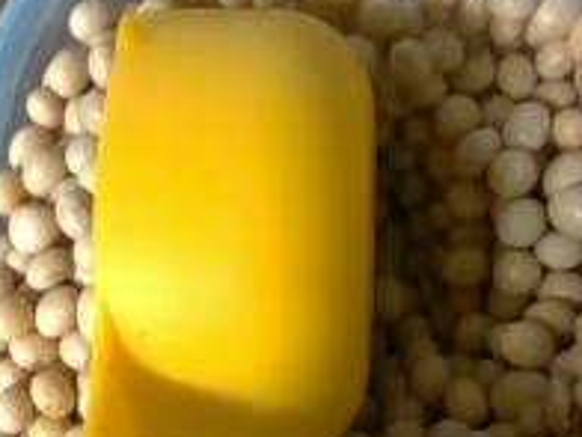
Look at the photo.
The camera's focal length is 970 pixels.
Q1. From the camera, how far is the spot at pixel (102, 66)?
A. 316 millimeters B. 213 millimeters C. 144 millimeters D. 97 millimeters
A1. C

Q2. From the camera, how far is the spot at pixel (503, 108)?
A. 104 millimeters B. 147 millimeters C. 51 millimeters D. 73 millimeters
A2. B

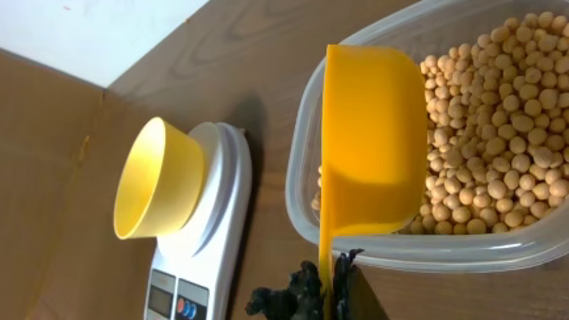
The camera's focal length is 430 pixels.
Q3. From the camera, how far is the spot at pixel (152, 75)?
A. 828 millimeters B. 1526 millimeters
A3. A

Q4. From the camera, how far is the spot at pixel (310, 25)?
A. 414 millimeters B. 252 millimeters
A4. A

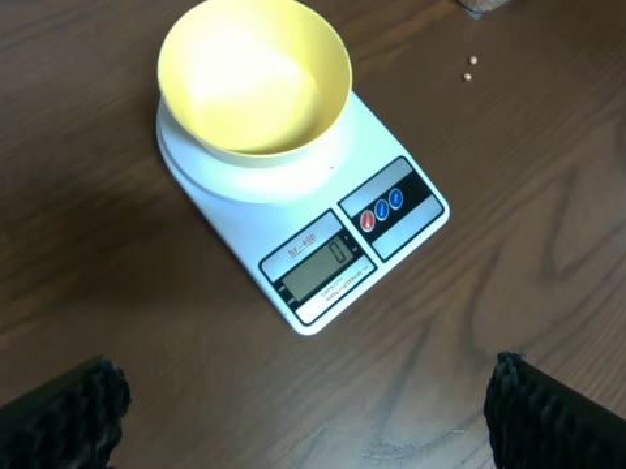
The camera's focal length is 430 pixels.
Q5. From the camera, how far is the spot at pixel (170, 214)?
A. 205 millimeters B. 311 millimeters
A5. B

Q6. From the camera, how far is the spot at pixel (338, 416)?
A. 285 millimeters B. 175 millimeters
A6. A

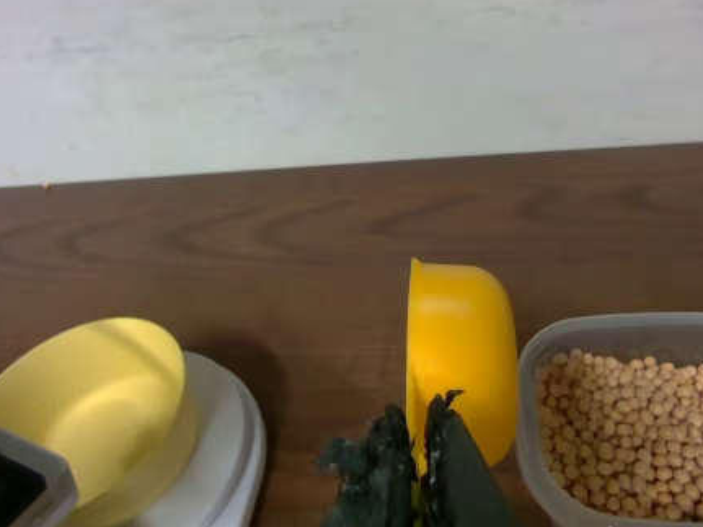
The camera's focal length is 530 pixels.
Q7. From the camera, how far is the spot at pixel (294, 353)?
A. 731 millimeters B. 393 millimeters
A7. B

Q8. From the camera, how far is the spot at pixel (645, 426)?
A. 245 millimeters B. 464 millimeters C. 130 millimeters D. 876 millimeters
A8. A

